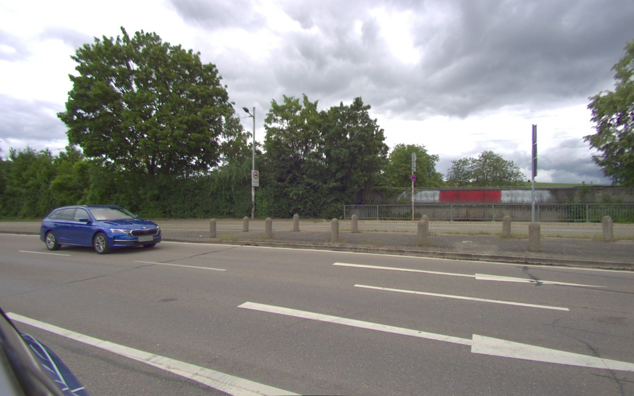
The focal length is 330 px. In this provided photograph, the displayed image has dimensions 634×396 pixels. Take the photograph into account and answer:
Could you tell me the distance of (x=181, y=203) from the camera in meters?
28.8

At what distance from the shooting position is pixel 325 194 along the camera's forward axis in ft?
78.0

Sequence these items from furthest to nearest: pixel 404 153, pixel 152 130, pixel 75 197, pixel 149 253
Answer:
pixel 404 153
pixel 75 197
pixel 152 130
pixel 149 253

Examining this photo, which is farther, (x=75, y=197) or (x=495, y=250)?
(x=75, y=197)

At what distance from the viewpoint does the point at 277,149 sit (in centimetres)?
2502

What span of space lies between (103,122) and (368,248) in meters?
24.0

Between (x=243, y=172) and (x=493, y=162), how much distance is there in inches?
1488

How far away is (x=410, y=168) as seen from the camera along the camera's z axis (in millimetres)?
40879

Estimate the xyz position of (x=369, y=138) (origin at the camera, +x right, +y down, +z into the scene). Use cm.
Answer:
(436, -427, 2476)

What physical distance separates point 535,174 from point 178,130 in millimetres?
22925

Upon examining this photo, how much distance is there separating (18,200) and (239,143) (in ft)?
89.0

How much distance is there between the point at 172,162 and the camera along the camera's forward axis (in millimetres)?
29465

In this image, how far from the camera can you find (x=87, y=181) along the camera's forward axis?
33.6 metres

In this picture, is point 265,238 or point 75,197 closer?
point 265,238

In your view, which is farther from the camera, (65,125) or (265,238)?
(65,125)

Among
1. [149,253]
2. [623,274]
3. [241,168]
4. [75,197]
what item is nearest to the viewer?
[623,274]

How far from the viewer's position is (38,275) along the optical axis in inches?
272

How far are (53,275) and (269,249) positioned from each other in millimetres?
5241

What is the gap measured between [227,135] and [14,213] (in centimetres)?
2756

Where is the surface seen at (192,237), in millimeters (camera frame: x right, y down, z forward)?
(-4923, 1627, 13570)

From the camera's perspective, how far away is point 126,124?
24.1m

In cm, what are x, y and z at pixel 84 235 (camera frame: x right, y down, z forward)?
(-701, 117, 1016)

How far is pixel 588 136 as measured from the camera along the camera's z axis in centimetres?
2026
